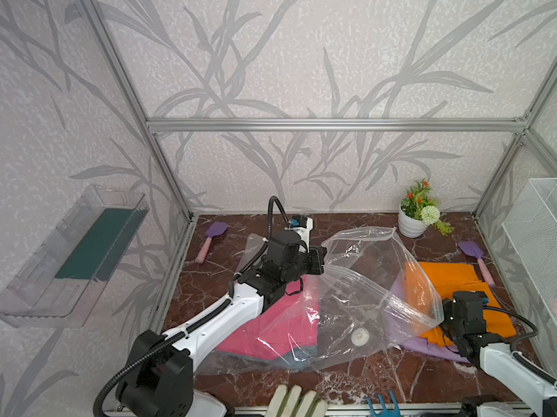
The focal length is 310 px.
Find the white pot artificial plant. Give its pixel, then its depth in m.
(417, 211), 1.041 m
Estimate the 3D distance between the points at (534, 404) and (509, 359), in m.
0.088
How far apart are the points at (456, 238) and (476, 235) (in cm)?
8.3
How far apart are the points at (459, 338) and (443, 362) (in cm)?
21.9
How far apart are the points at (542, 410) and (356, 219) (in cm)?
86.4
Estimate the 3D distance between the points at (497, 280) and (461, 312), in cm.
42.7
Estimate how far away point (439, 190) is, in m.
1.202
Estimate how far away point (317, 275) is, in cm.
73.4
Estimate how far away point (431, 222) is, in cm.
102.7
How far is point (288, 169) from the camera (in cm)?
112.0
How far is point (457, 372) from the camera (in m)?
0.847
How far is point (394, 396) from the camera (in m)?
0.791
